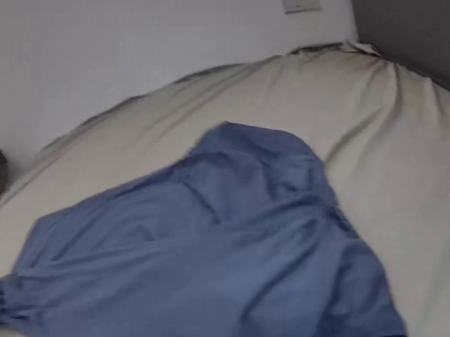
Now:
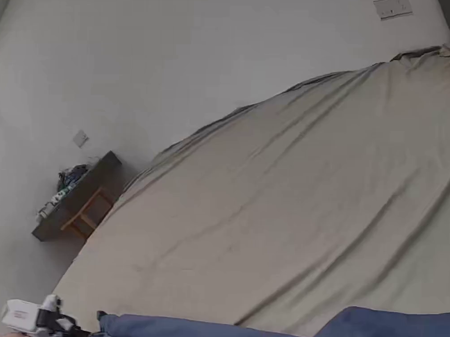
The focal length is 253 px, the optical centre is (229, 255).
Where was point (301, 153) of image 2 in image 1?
[167, 143]
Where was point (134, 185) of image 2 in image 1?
[15, 184]
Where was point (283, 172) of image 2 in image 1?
[145, 164]
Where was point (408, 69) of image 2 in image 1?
[302, 61]
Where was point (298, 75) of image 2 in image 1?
[189, 66]
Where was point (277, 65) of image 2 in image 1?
[168, 56]
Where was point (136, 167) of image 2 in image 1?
[21, 164]
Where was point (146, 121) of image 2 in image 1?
[32, 114]
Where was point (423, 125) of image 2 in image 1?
[301, 112]
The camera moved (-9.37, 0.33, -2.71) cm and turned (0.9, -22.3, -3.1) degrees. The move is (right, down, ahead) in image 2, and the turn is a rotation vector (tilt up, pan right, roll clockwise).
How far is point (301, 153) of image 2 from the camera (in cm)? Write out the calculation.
Same point in image 1: (167, 143)
Lens distortion: too large to triangulate
Estimated depth ≈ 59.8 cm
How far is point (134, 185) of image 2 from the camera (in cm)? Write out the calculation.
Same point in image 1: (15, 184)
Lens distortion: too large to triangulate
Estimated depth ≈ 139.6 cm
